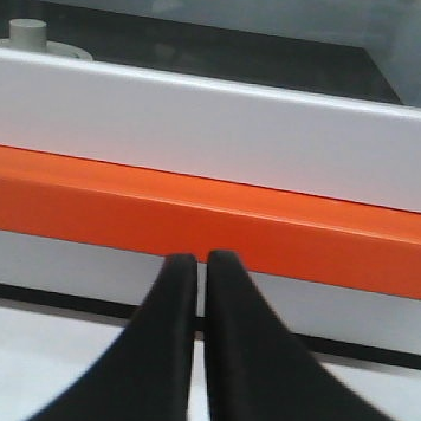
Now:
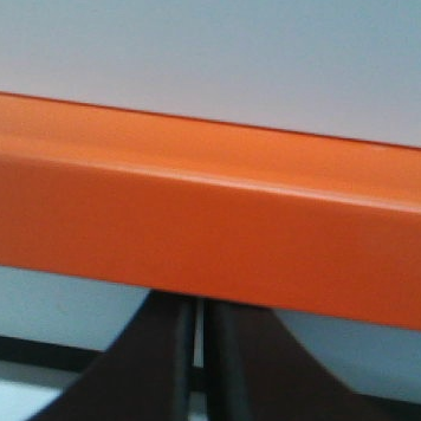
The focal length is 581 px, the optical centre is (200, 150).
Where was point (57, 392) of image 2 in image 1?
[114, 327]
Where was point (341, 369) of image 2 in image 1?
[275, 312]
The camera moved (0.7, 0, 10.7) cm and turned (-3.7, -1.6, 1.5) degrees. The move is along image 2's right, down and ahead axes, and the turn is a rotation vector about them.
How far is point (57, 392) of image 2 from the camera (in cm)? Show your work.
Same point in image 1: (114, 327)
Lens distortion: small
Without the rotation = (114, 327) rotated by (3.7, 1.6, -1.5) degrees = (136, 288)
Parallax in y = 288 − 392 = -104 px
Pixels from centre = 288 − 150 = 138 px
Depth = (focal length × move down − pixels from centre × move ahead) ÷ parallax = (581 × 0 − 138 × 10.7) ÷ (-104) = (0 − 1476.6) ÷ (-104) = -1476.6 ÷ (-104) = 14.2 cm
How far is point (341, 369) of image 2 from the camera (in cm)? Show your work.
Same point in image 1: (275, 312)
Lens distortion: small
Without the rotation = (275, 312) rotated by (3.7, 1.6, -1.5) degrees = (294, 271)
Parallax in y = 271 − 369 = -98 px
Pixels from centre = 271 − 150 = 121 px
Depth = (focal length × move down − pixels from centre × move ahead) ÷ parallax = (581 × 0 − 121 × 10.7) ÷ (-98) = (0 − 1294.7) ÷ (-98) = -1294.7 ÷ (-98) = 13.2 cm
